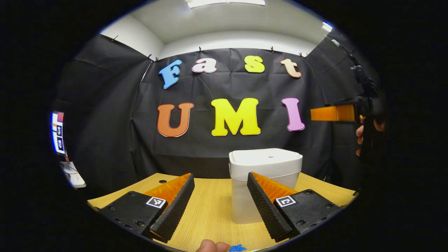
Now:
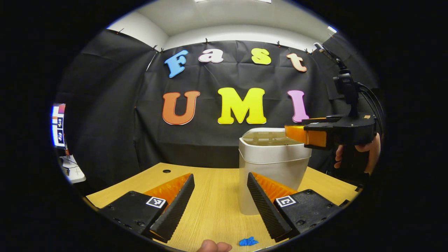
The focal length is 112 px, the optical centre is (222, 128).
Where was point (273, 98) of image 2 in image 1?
[267, 107]
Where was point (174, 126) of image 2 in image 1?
[169, 138]
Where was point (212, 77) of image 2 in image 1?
[205, 88]
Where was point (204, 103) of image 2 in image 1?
[197, 115]
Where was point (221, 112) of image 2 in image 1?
[215, 124]
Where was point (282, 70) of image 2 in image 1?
[276, 78]
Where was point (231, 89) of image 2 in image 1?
[225, 100]
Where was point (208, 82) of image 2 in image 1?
[201, 94]
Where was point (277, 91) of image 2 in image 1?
[271, 100]
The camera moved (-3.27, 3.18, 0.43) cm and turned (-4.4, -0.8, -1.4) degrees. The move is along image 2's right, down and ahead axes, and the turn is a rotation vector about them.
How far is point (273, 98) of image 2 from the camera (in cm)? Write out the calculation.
Same point in image 1: (267, 107)
Lens distortion: too large to triangulate
Estimated depth ~ 78.4 cm
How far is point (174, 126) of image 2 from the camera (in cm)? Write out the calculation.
Same point in image 1: (169, 138)
Lens distortion: too large to triangulate
Estimated depth ~ 76.5 cm
